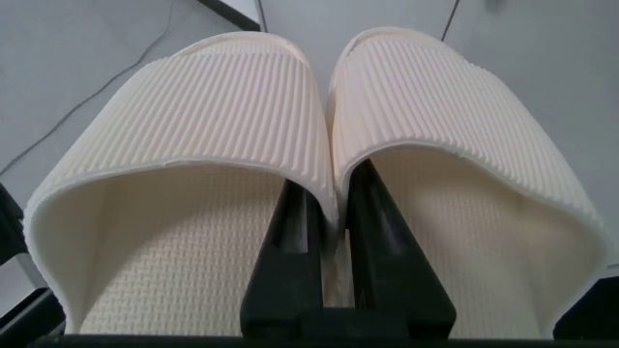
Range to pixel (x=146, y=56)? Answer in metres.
1.083
